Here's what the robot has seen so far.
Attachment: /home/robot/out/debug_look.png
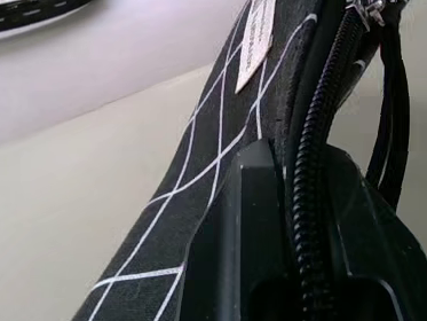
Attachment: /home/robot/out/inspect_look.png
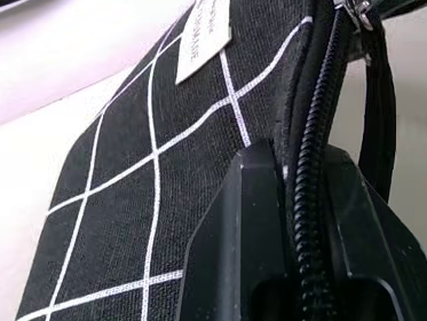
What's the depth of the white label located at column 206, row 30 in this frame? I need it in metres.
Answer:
Around 0.152 m
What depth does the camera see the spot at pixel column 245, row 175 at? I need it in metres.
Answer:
Around 0.076 m
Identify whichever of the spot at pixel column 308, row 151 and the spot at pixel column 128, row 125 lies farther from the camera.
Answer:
The spot at pixel column 128, row 125
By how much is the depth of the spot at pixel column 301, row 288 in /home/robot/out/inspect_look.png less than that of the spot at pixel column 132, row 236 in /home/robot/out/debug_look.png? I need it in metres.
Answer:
0.102 m
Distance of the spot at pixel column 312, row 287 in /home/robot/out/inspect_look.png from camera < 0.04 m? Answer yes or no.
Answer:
No
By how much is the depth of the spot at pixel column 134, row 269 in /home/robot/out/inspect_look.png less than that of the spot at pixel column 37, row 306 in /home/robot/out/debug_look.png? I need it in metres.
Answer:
0.036 m
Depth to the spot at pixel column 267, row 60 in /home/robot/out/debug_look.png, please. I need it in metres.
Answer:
Around 0.127 m
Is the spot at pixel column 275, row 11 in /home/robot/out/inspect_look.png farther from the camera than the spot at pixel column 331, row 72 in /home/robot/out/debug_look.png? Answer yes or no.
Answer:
Yes
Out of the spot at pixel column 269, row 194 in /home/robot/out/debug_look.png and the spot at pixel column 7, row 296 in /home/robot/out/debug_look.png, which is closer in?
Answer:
The spot at pixel column 269, row 194 in /home/robot/out/debug_look.png
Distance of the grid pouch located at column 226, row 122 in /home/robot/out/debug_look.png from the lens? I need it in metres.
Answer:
Around 0.158 m
